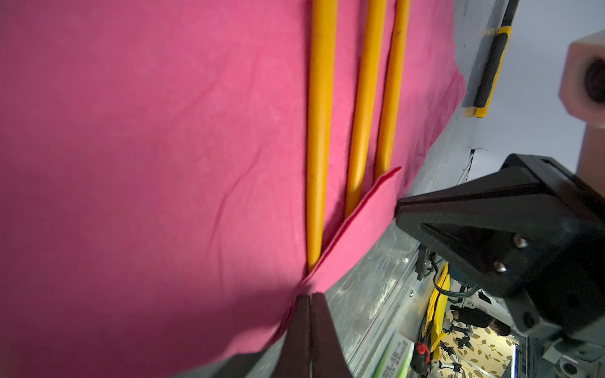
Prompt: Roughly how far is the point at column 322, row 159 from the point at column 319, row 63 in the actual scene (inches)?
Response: 1.0 inches

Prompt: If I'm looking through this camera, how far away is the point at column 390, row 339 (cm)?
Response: 28.7 centimetres

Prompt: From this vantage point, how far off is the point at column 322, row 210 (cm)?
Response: 8.0 centimetres

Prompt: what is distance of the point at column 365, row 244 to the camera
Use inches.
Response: 4.9 inches

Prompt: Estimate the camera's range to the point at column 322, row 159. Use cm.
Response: 7.0 centimetres

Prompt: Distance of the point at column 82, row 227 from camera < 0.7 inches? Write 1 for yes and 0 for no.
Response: 0

